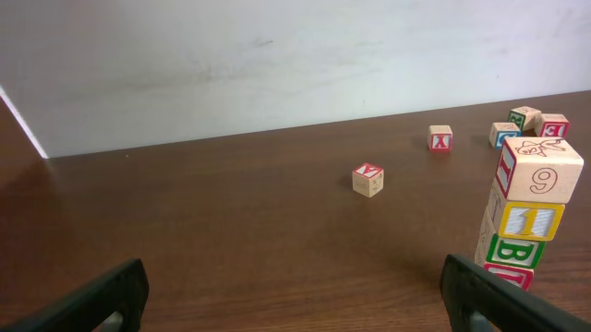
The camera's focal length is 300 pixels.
> With only the camera's flash lighting them and equally reflective surfaces, which should I tell someone will look dimmer, the block seen at (540, 161) or the red-faced cube seen at (440, 139)?
(A) the red-faced cube (B) the block
(A)
> If this picture were projected onto a screen, which side would the red-faced cube seen at (440, 139) be on for the audience in front: left or right?
(A) left (B) right
(B)
> At a constant speed, which of the red-faced cube seen at (440, 139) or the block seen at (540, 161) would the camera reach later if heading straight for it?
(A) the red-faced cube (B) the block
(A)
